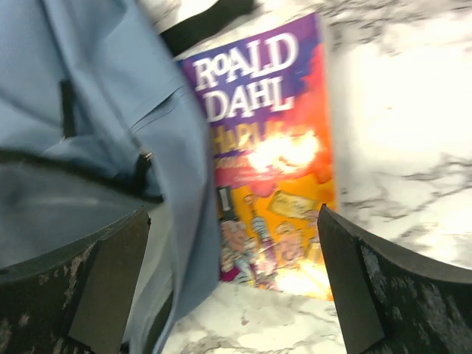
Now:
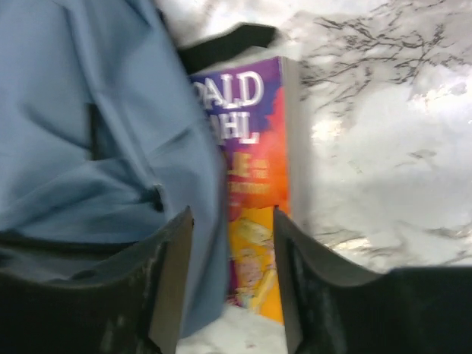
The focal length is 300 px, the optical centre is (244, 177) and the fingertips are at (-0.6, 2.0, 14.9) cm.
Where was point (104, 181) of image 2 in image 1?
[80, 157]
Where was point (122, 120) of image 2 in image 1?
[103, 94]
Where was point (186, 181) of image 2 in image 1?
[173, 146]
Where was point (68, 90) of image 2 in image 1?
[41, 69]
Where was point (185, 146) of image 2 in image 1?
[168, 114]
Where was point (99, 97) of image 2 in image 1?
[76, 74]
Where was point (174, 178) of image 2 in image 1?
[160, 144]
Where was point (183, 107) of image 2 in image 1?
[165, 78]
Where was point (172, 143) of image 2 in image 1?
[156, 112]
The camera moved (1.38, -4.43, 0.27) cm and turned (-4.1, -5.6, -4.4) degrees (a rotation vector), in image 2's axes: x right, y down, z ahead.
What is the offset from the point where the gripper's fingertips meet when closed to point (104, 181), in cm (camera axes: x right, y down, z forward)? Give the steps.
In image 1: (80, 157)
Lens distortion: small
With the camera's turn undone = (80, 157) rotated by (4.1, 5.6, 4.4) degrees = (118, 126)
Parallax in y = 126 - 181 = -55 px
Pixels from centre = 126 - 177 = -51 px
Depth = (focal length * move down - pixels from centre * move ahead) / parallax = (300 * (-4.43) - (-51) * 0.27) / (-55) = (-1329 - (-13.77)) / (-55) = -1315.23 / (-55) = 23.9 cm
Right of the camera = (x - centre x) * depth / focal length = (104 - 244) * 23.9 / 300 = -11.2 cm
Down from the camera = (y - centre y) * depth / focal length = (181 - 177) * 23.9 / 300 = 0.3 cm
From the fingertips = (right, down, depth) - fingertips = (-11.2, 0.3, 23.9) - (-0.6, 2.0, 14.9) = (-10.6, -1.7, 9.0) cm
If I closed now, would that point be between the fingertips? no
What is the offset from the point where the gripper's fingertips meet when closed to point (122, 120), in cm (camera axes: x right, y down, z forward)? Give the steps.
In image 1: (103, 94)
Lens distortion: small
With the camera's turn undone = (103, 94) rotated by (4.1, 5.6, 4.4) degrees = (142, 65)
Parallax in y = 65 - 120 = -55 px
Pixels from centre = 65 - 177 = -112 px
Depth = (focal length * move down - pixels from centre * move ahead) / parallax = (300 * (-4.43) - (-112) * 0.27) / (-55) = (-1329 - (-30.24)) / (-55) = -1298.76 / (-55) = 23.6 cm
Right of the camera: about -9.7 cm
Down from the camera: about -4.6 cm
From the fingertips = (right, down, depth) - fingertips = (-9.7, -4.6, 23.6) - (-0.6, 2.0, 14.9) = (-9.1, -6.6, 8.7) cm
If I closed now, would that point be between the fingertips? no
